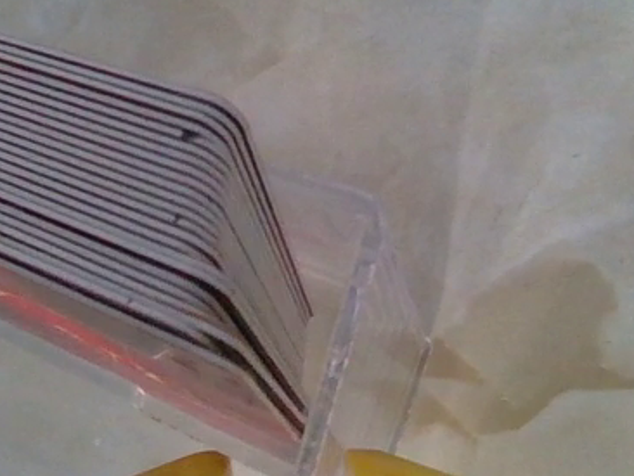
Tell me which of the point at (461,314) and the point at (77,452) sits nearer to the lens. The point at (461,314) is closer to the camera.
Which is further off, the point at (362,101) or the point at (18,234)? That's the point at (362,101).
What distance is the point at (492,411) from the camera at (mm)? Around 128 mm.
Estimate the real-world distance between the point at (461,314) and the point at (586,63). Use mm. Close to 51 mm.
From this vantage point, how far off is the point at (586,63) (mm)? Approximately 124 mm.
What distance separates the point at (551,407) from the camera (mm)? Close to 125 mm.
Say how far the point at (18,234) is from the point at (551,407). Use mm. Best guess: 99 mm.
